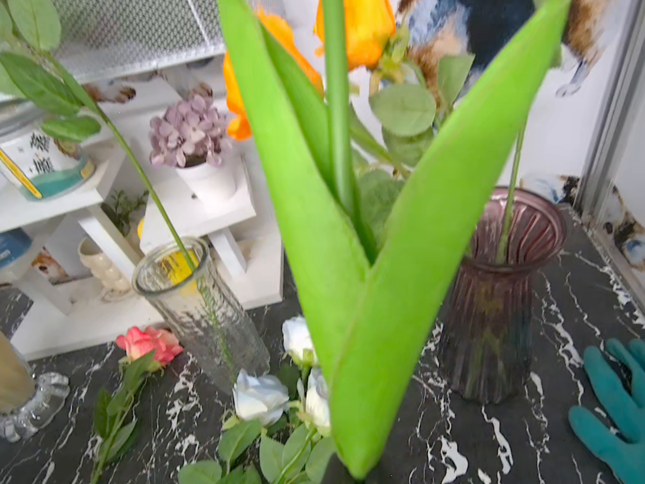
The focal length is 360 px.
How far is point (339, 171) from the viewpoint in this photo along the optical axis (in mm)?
82

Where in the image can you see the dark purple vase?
(500, 295)

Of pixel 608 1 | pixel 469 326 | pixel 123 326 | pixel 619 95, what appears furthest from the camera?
pixel 123 326

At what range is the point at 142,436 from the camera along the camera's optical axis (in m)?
0.48

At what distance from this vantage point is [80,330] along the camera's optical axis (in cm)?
63.6

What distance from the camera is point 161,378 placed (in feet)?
1.76

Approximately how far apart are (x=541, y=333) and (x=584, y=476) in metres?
0.15

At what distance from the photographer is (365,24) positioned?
25.9 cm

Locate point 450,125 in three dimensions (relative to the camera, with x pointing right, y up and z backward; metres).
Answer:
(0.027, 0.023, -0.075)

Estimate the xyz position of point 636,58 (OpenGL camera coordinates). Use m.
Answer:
(0.397, 0.216, -0.427)

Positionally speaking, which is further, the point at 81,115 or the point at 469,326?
the point at 81,115

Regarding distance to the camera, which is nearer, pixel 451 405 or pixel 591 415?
pixel 591 415

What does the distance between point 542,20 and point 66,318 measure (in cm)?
78.6

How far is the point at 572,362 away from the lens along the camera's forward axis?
387 millimetres

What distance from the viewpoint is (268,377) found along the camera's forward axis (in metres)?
0.44

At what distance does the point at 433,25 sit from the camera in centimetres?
46.6

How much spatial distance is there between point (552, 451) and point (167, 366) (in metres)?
0.51
